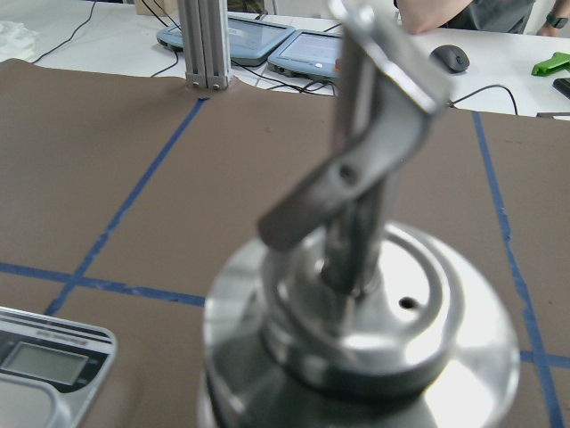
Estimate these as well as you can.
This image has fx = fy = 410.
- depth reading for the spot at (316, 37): 101.6 centimeters
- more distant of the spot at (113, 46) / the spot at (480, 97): the spot at (113, 46)
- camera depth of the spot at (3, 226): 41.6 centimeters
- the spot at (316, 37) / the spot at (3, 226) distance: 83.1 centimeters
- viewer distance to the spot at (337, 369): 12.4 centimeters
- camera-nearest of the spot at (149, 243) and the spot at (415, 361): the spot at (415, 361)
